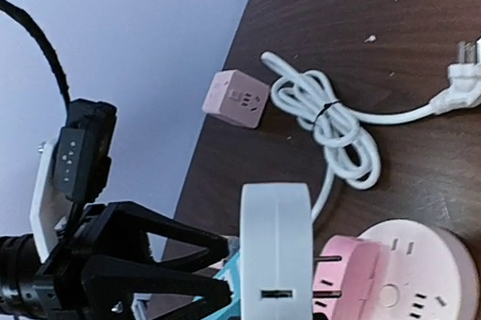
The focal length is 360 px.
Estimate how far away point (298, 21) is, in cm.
46.8
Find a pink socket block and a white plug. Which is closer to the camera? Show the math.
Pink socket block: pixel (236, 98), depth ≈ 44.6 cm
White plug: pixel (473, 78), depth ≈ 20.6 cm
Depths: 20.6 < 44.6
Answer: white plug
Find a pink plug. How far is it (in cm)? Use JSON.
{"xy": [345, 271], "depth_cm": 20.5}
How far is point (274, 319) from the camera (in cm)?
7.4
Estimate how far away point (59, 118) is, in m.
0.558
